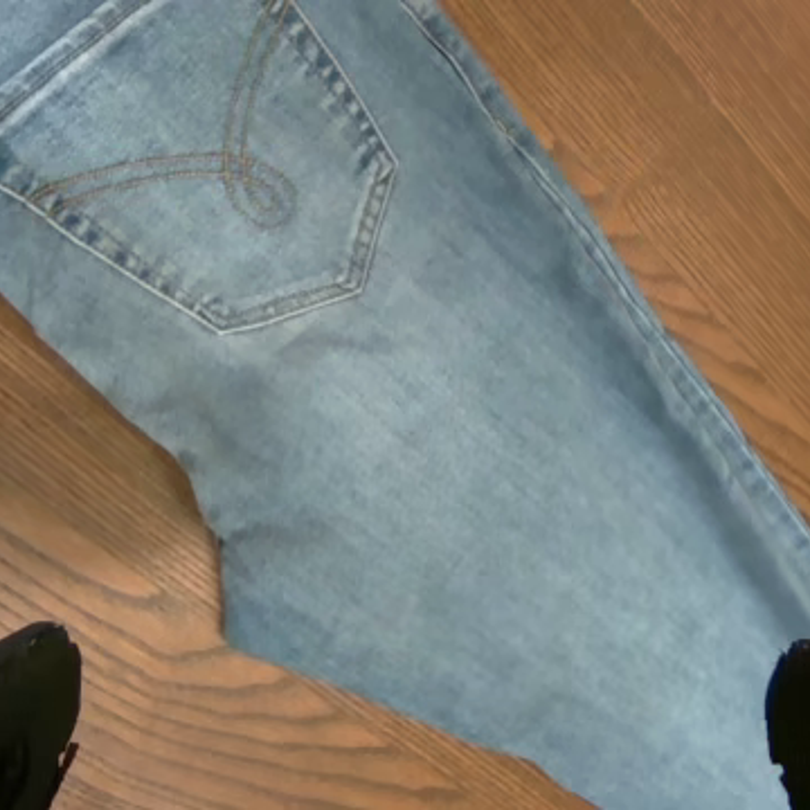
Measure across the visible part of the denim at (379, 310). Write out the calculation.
True size ≈ 22.8 cm
Opposite edges: (183, 463), (556, 174)
Size in pixels = √((556 - 183)² + (463 - 174)²) = 472 px
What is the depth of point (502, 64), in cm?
35.6
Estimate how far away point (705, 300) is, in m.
0.406
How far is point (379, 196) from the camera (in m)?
0.336
